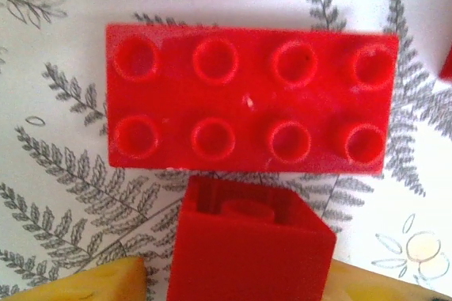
Which of the long red lego at column 250, row 101 or the small red lego at column 246, row 276 leaves more empty space between itself and the bottom of the image?
(a) the small red lego (b) the long red lego
-> (b)
In OpenGL-style texture coordinates with v = 0 at the bottom of the image, which has the smaller v, the long red lego at column 250, row 101 or the small red lego at column 246, row 276?
(a) the long red lego (b) the small red lego
-> (b)
